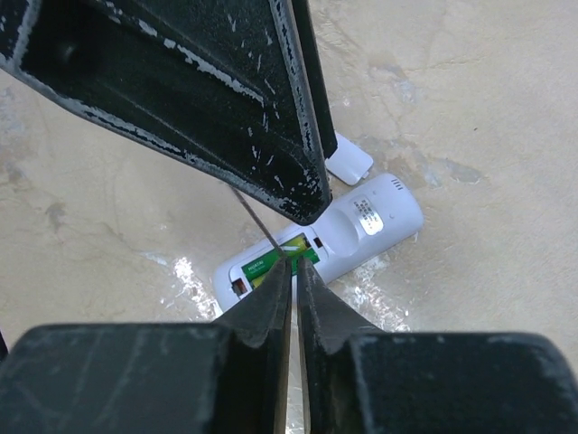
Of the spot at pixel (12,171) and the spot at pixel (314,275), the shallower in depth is the spot at pixel (314,275).
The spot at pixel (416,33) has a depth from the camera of 28.6 centimetres.
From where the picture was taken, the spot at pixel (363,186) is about 23.4 centimetres away.
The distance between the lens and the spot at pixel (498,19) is 28.2 centimetres.
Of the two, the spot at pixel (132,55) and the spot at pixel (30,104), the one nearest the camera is the spot at pixel (132,55).
